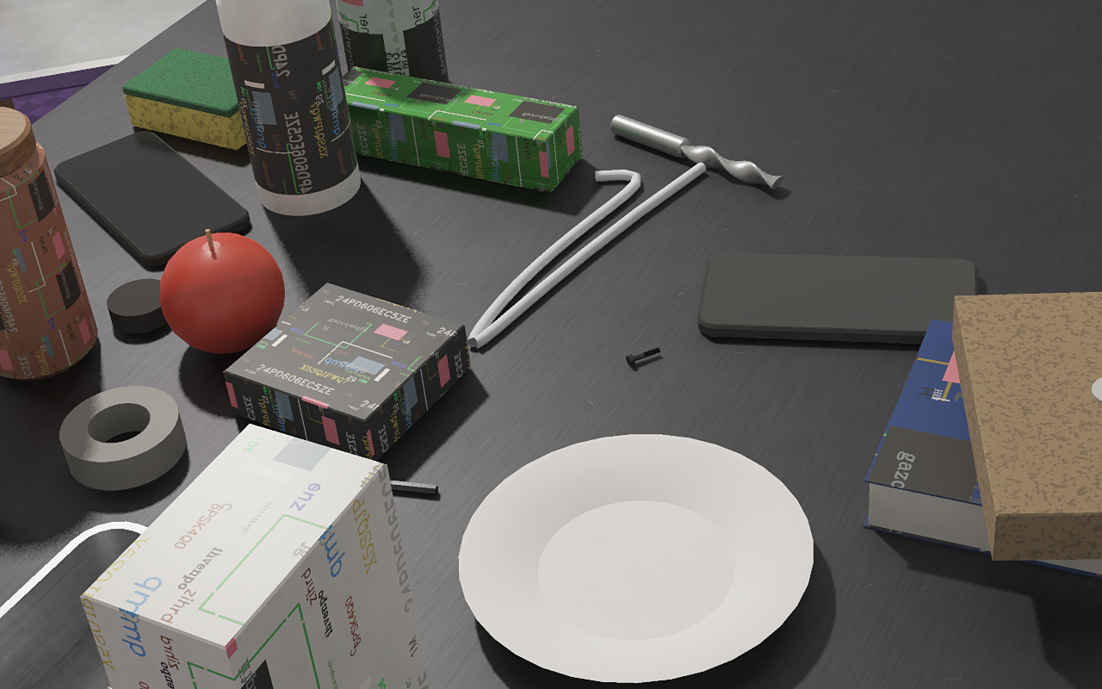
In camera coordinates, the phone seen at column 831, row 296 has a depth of 37.5 inches.
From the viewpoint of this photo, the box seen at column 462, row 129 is 42.5 inches away.
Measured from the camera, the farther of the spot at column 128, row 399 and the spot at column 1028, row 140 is the spot at column 1028, row 140.
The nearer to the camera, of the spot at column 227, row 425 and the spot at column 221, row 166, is the spot at column 227, row 425.
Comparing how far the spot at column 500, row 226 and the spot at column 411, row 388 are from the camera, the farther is the spot at column 500, row 226.
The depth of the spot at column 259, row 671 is 22.7 inches.
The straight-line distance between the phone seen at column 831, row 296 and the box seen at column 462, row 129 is 10.4 inches.
